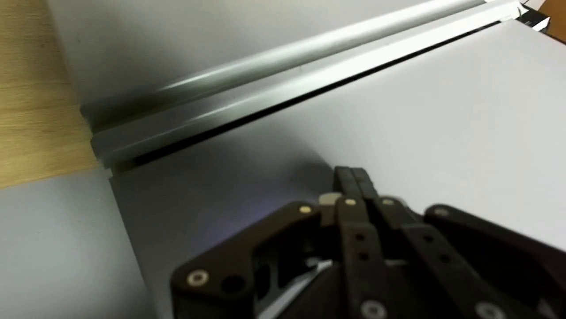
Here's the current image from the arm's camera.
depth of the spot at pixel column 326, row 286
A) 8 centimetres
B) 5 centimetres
A) 8 centimetres
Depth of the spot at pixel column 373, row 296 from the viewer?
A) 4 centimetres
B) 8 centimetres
B) 8 centimetres
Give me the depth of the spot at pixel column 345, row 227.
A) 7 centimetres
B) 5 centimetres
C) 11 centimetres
C) 11 centimetres
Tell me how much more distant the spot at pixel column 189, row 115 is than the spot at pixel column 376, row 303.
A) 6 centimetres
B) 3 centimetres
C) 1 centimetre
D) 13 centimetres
D) 13 centimetres
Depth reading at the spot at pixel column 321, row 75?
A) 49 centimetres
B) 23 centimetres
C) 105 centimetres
B) 23 centimetres
